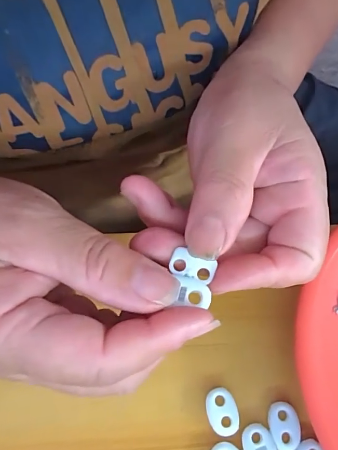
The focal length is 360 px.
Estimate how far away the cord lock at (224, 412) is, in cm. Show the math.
Edge pixels: (216, 387), (228, 437)
True size ≈ 2.6 cm
Size in pixels = √((228 - 216)² + (437 - 387)²) = 51 px
Distance from the camera = focal length · true size / size in pixels = 360 · 2.6 / 51 = 18.4 cm
